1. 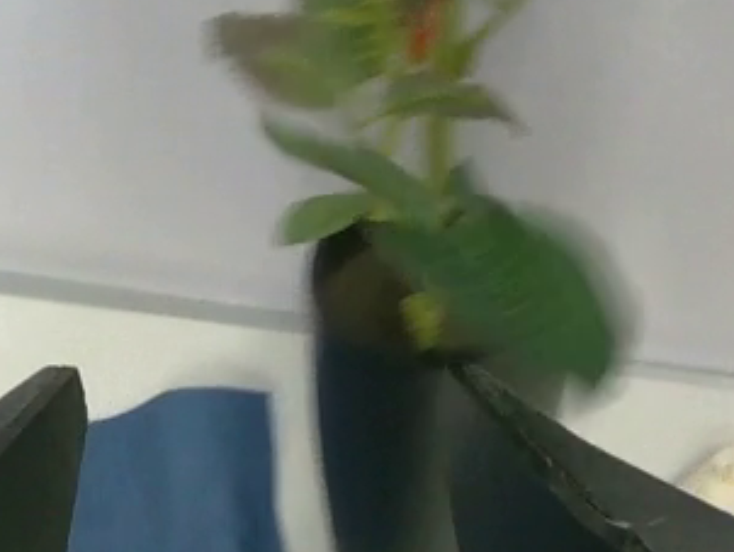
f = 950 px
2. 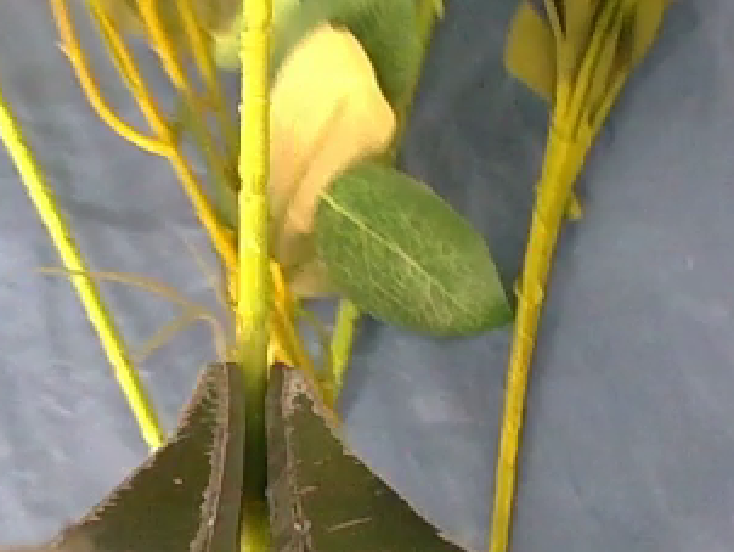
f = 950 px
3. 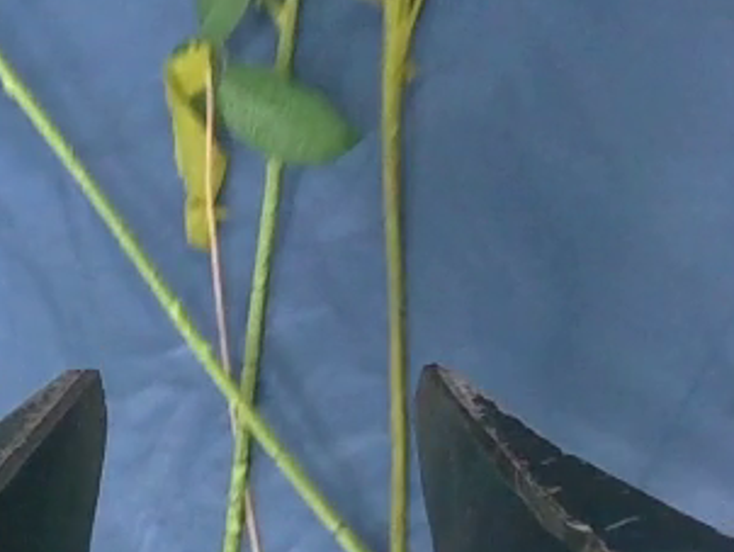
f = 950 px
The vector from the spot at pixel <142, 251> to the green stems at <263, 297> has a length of 0.047 m.
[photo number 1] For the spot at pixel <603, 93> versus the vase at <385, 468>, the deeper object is the spot at pixel <603, 93>.
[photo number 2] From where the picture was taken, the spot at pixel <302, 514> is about 0.087 m away.
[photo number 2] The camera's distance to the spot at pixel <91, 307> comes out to 0.250 m.
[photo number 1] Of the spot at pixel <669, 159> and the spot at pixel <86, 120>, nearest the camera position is the spot at pixel <669, 159>.
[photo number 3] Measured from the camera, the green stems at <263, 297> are 0.330 m away.
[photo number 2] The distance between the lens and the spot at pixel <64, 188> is 0.260 m.
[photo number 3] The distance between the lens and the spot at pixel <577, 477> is 0.099 m.
